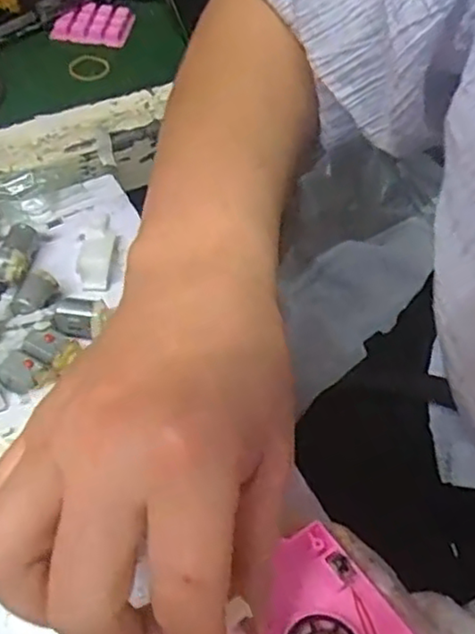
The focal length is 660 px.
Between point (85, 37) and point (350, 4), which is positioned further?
point (85, 37)

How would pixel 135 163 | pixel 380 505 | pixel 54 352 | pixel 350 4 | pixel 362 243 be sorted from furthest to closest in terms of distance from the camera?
1. pixel 362 243
2. pixel 135 163
3. pixel 380 505
4. pixel 54 352
5. pixel 350 4

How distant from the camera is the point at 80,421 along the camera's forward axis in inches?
7.14

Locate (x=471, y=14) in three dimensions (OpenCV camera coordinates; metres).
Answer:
(0.082, -0.107, 0.245)

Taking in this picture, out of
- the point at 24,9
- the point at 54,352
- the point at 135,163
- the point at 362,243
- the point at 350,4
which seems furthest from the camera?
the point at 362,243

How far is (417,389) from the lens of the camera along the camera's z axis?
0.390 m

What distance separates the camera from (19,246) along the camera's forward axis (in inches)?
14.29

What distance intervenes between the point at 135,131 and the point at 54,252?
108mm

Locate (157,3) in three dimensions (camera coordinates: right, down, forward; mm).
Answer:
(-70, -269, 573)

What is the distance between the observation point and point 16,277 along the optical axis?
1.137ft

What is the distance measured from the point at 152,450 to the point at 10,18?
46.1cm

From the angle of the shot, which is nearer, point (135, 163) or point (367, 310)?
point (135, 163)

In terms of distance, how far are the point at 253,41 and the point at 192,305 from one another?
17.7cm

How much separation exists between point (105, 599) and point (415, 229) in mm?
720

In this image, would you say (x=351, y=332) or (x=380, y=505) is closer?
(x=380, y=505)

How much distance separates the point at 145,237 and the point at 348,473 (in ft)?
0.672

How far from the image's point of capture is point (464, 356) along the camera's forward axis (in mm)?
273

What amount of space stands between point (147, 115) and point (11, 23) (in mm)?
158

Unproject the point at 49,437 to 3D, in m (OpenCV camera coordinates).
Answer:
(-0.054, 0.035, 0.186)

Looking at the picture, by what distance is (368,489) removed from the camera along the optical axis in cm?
37.7

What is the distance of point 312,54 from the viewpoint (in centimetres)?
30.1

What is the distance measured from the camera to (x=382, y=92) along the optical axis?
0.996 feet

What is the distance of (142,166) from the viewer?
0.457 metres
